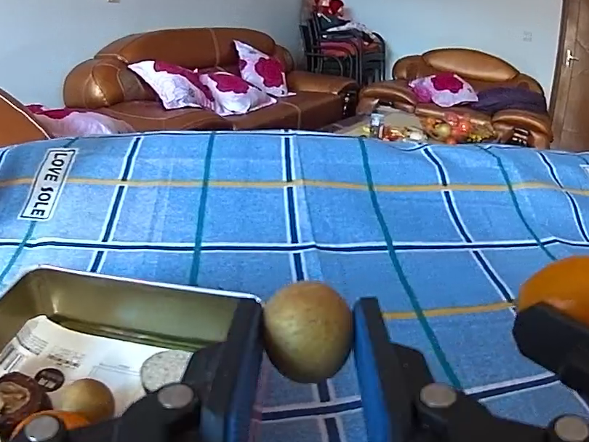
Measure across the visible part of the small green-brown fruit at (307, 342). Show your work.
Real size ≈ 2.7 cm
Edges: (307, 281), (307, 383)
Size in the image = 383 - 281 = 102 px
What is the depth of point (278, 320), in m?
0.111
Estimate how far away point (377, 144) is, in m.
0.466
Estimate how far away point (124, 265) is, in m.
0.314
